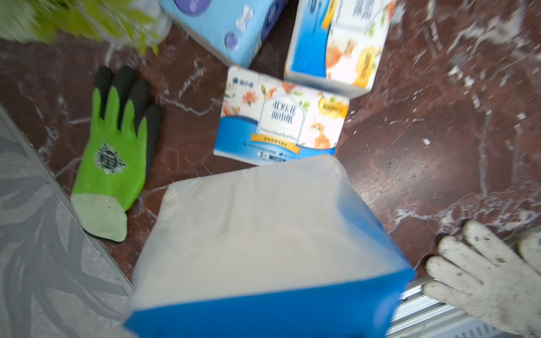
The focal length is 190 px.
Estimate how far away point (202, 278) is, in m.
0.100
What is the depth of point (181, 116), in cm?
27.6
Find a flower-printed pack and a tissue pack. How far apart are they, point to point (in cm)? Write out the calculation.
Flower-printed pack: pixel (282, 120), depth: about 19.6 cm
Tissue pack: pixel (341, 29), depth: about 17.9 cm
Gap in the image plane: about 9.4 cm
Depth gap = 19.6 - 17.9 = 1.7 cm
Total distance = sqrt(gap in the image plane^2 + depth gap^2) = sqrt(9.4^2 + 1.7^2) = 9.6 cm
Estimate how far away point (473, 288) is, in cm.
28.0
